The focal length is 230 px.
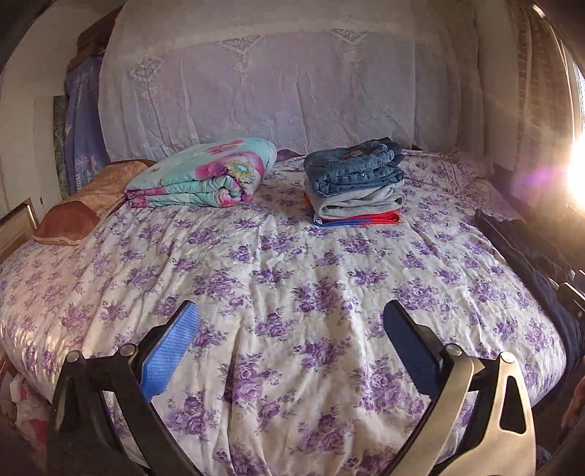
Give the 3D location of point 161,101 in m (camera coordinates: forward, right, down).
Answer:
(0.718, -0.562, -0.604)

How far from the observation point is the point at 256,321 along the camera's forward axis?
0.887 feet

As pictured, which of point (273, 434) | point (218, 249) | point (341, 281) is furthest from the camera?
point (218, 249)

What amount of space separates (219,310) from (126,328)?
138 millimetres

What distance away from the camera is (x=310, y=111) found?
0.789m

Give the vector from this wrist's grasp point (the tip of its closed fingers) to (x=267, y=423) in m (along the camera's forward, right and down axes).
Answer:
(0.027, -0.021, 0.134)

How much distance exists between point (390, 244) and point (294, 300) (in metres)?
0.237

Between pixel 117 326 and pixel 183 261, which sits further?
pixel 183 261

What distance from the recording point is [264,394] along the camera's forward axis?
0.184 metres

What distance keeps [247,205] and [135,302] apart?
0.356 metres

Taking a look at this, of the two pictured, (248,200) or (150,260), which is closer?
(150,260)

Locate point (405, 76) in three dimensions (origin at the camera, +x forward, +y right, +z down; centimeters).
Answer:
(63.3, 45.8, -65.6)

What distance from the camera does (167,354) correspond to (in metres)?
0.074

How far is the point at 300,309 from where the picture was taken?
292 millimetres

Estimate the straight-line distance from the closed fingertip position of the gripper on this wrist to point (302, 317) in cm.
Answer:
16.3

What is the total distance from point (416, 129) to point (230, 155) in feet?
2.400

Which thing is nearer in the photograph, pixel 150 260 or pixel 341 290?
pixel 341 290

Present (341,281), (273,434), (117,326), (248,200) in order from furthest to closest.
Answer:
(248,200), (341,281), (117,326), (273,434)

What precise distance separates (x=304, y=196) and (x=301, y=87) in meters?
0.485

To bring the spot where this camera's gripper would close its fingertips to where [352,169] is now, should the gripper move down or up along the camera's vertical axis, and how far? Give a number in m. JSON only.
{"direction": "up", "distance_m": 0.181}

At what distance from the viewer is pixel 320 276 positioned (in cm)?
35.2

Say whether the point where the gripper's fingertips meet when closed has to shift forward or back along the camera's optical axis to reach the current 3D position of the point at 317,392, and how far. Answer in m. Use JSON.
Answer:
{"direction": "forward", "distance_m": 0.057}

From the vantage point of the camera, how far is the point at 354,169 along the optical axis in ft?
1.421

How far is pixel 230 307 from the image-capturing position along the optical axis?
0.921ft

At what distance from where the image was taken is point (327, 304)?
0.980 ft

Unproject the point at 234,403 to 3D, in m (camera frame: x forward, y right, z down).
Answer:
(0.171, -0.054, 0.157)

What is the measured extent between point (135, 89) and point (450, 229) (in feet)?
4.254
